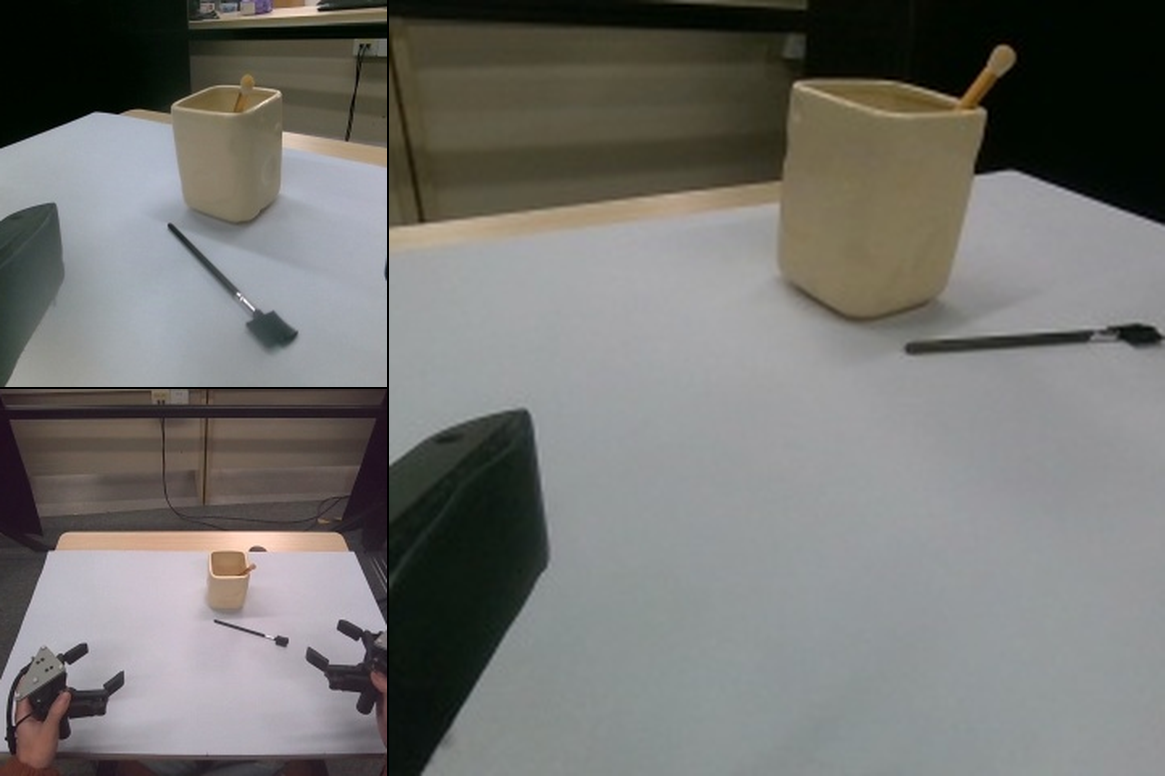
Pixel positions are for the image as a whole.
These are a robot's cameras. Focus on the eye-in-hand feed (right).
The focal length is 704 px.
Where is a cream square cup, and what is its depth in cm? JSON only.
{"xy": [872, 195], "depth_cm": 34.3}
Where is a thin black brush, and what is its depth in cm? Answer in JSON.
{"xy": [1027, 341], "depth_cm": 38.4}
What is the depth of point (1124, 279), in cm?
48.6
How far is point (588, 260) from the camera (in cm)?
41.5
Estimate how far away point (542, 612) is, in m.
0.20
